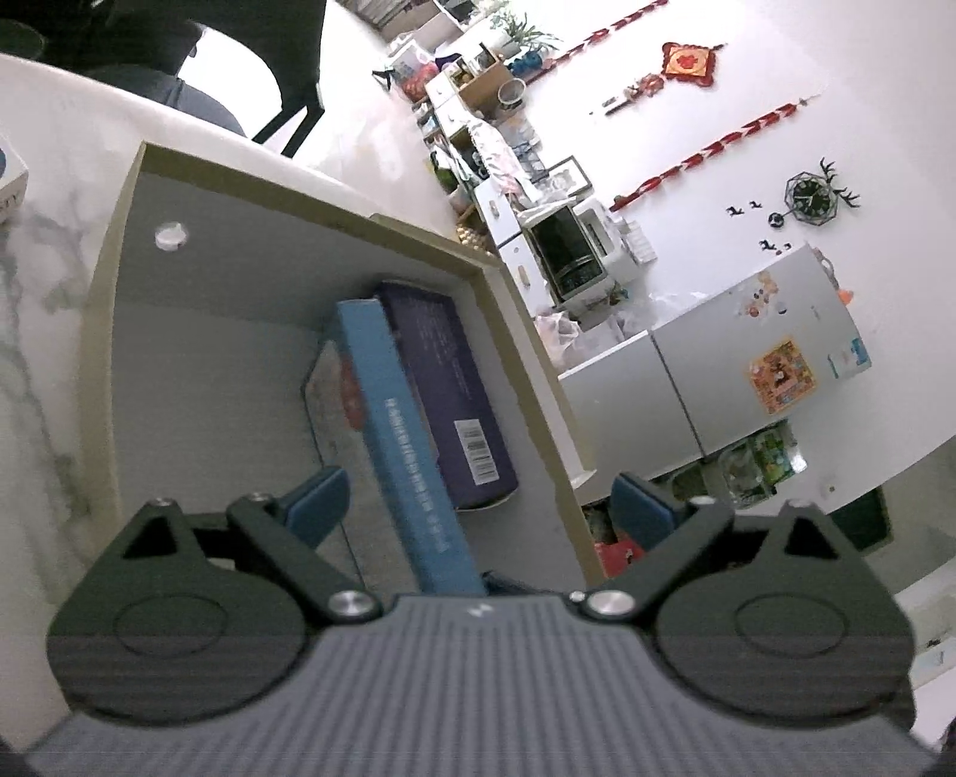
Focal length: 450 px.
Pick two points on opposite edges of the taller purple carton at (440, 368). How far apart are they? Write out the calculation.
Physical size ~ 12.4 cm
Edges: (411, 285), (489, 504)
Size in the image = sqrt((489 - 411)**2 + (504 - 285)**2) = 232 px
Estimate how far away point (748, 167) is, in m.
1.753
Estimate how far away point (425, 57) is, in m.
2.830
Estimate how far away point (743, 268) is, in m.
1.741
